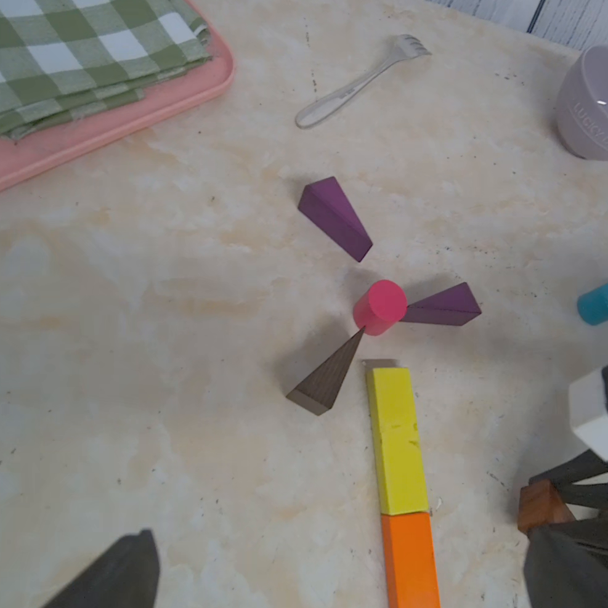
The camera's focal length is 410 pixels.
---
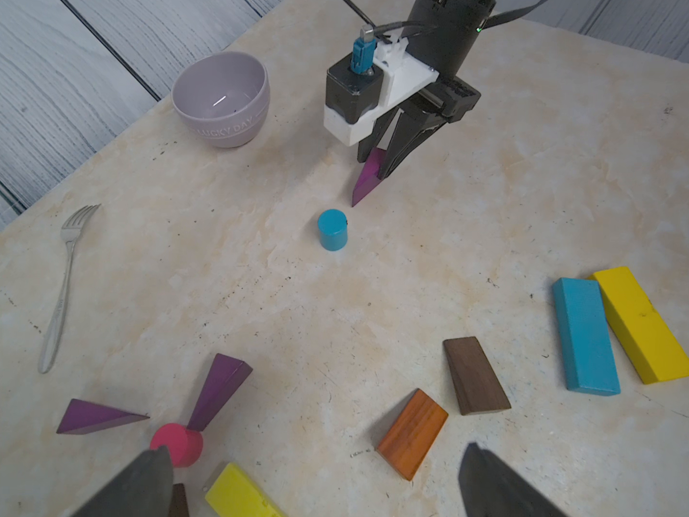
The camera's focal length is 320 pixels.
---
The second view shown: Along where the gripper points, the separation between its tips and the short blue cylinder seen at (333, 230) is 22.8 centimeters.
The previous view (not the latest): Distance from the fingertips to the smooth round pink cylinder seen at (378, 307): 20.1 centimeters.
